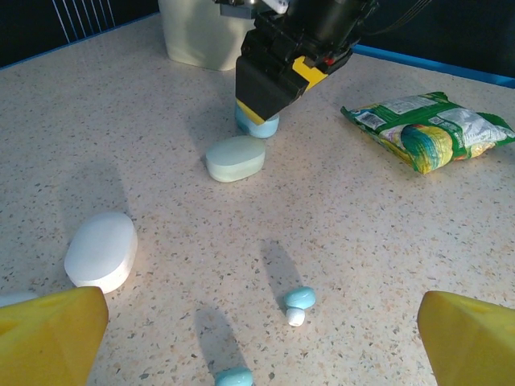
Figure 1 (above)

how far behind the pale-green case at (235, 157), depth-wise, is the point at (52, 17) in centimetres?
approx. 23.5cm
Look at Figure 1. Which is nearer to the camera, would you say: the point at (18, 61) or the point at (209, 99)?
the point at (209, 99)
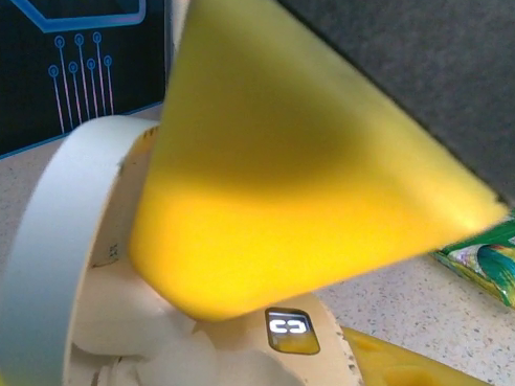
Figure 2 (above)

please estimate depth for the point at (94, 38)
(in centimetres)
approx. 63.3cm
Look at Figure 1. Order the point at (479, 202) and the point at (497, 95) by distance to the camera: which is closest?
the point at (479, 202)
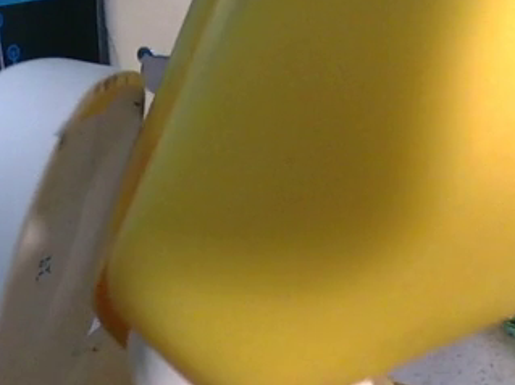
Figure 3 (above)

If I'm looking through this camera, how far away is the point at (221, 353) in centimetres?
approx. 3.9cm
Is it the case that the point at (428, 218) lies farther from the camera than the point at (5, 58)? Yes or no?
no
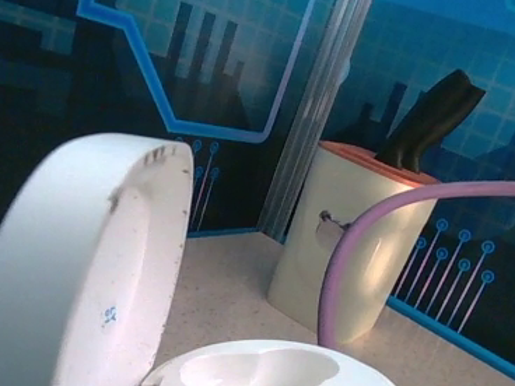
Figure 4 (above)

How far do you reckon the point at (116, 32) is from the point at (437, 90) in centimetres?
approx. 35.5cm
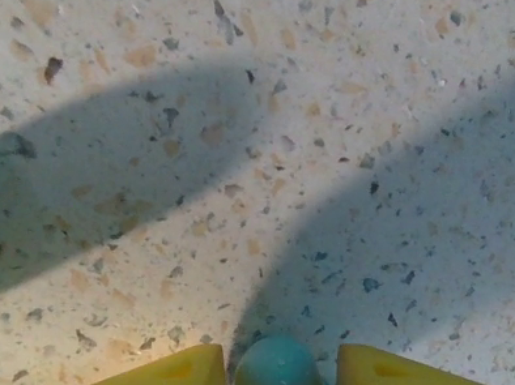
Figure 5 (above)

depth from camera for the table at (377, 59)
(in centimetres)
approx. 9.0cm
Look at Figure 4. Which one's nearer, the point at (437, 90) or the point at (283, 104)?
the point at (437, 90)
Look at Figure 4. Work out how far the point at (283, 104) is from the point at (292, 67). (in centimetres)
approx. 5.8cm
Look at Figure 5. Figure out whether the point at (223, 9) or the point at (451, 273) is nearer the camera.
the point at (223, 9)
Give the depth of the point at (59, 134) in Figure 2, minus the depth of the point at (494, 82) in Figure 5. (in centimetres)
52.2cm
